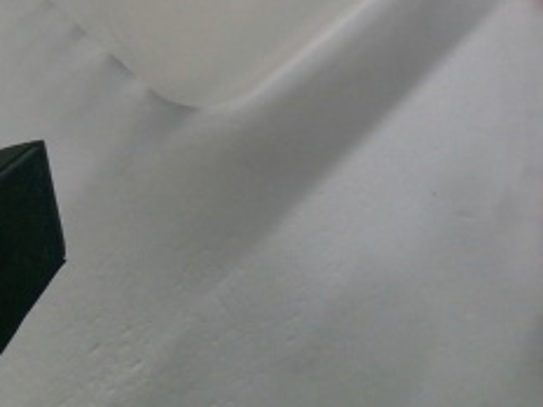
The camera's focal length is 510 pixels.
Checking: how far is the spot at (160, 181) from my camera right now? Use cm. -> The spot at (160, 181) sits about 15 cm away.
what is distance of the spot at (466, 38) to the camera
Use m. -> Approximately 0.16 m.
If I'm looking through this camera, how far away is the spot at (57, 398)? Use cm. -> Maybe 13 cm.
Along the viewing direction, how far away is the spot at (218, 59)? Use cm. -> About 14 cm.
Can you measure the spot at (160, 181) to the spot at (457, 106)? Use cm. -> Approximately 9 cm.
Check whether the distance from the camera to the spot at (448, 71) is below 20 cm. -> yes
